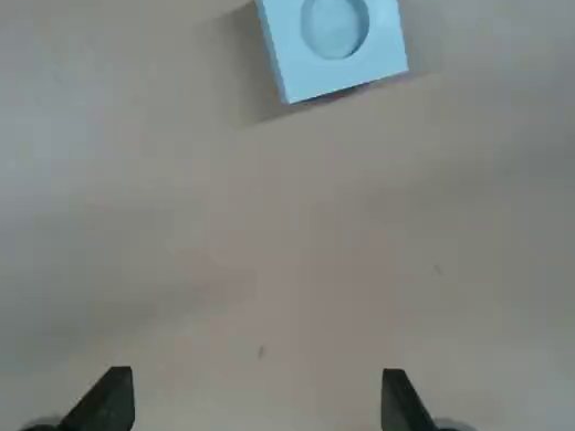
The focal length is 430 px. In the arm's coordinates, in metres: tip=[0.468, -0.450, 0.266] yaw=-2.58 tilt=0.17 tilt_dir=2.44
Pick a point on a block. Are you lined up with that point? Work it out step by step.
Block: pixel (331, 20)
Spot straight below the gripper: (264, 208)
Offset right in the image ≈ 0.052 m
Offset up in the image ≈ 0.154 m
Image right, in the arm's axes = (cos(yaw), sin(yaw)) = (cos(-2.58), sin(-2.58)) = (-0.846, -0.533)
Image up, in the arm's axes = (-sin(yaw), cos(yaw)) = (0.533, -0.846)
Move = offset right · image right + offset up · image up = 0.052 · (-0.846, -0.533) + 0.154 · (0.533, -0.846) = (0.038, -0.158) m
Goal = tip + move = (0.468, -0.450) + (0.038, -0.158) = (0.506, -0.608) m
Distance to move = √(0.038² + (-0.158)²) = 0.163 m
Lined up (within 0.02 m)? 0.163 ≥ 0.02, so no
